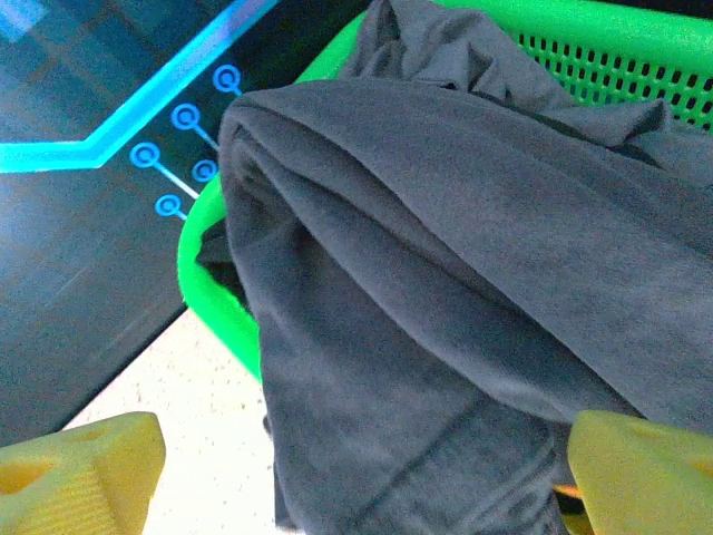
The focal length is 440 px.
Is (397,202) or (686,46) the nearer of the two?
(397,202)

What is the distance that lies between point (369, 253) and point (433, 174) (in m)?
0.03

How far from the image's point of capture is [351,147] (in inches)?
5.83

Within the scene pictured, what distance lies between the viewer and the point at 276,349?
0.17m

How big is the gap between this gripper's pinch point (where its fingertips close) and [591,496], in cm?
4.7

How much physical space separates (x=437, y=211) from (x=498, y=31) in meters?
0.18

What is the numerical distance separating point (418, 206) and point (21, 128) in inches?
9.16

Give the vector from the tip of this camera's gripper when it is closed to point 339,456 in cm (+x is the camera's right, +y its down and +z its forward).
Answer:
(-0.8, 2.7, 5.2)

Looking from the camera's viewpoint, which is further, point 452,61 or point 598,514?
point 452,61

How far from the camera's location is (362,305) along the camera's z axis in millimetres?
161

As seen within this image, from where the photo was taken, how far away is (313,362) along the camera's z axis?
15.5 cm

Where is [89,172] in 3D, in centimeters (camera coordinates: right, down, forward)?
(-16.8, -6.2, 27.0)

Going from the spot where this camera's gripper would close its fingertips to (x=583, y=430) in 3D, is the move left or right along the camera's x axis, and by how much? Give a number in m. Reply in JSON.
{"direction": "right", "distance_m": 0.045}

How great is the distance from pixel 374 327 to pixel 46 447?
0.333 ft

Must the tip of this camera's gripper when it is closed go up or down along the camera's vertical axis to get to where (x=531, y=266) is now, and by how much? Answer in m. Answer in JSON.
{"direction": "up", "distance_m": 0.036}

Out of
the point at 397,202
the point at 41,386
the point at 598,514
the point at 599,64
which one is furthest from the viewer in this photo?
the point at 41,386

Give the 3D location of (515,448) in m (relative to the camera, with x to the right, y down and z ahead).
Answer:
(0.048, 0.053, 0.131)

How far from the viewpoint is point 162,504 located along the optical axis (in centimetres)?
31.7

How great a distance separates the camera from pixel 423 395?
0.461 ft

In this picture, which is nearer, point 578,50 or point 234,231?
point 234,231

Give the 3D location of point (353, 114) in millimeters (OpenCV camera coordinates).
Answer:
(-2, -58, 161)

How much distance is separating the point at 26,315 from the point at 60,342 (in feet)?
0.12

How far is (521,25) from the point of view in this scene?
253mm

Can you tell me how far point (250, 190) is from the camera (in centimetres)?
20.5

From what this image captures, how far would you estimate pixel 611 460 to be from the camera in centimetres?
7.9

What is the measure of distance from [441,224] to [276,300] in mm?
72

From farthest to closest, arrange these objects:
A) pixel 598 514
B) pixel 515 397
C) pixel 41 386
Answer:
pixel 41 386 → pixel 515 397 → pixel 598 514
